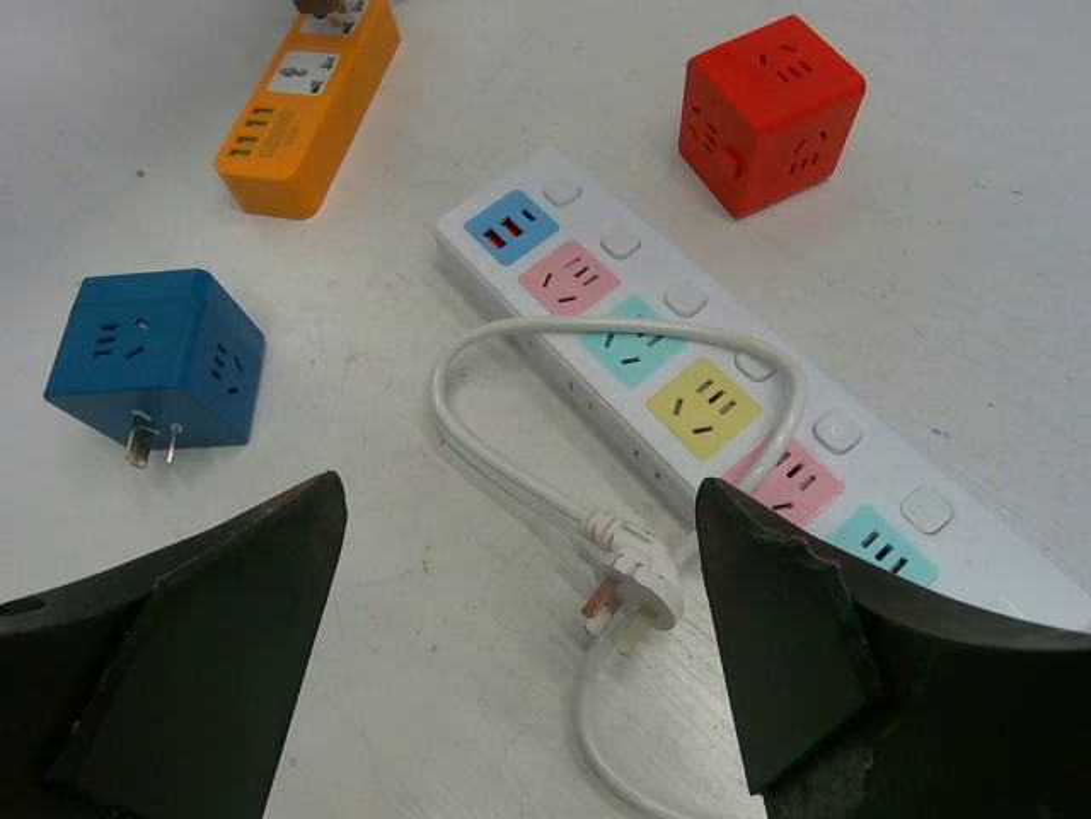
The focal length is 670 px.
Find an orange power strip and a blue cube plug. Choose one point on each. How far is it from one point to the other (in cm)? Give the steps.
Orange power strip: pixel (278, 161), depth ≈ 34.7 cm
Blue cube plug: pixel (157, 367), depth ≈ 26.4 cm
Offset across the image ≈ 11.5 cm
Depth offset = 34.7 - 26.4 = 8.3 cm
Total distance = √(offset across the image² + depth offset²) = √(11.5² + 8.3²) = 14.2 cm
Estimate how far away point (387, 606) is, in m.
0.28
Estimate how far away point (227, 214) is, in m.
0.38
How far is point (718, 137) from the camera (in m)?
0.32
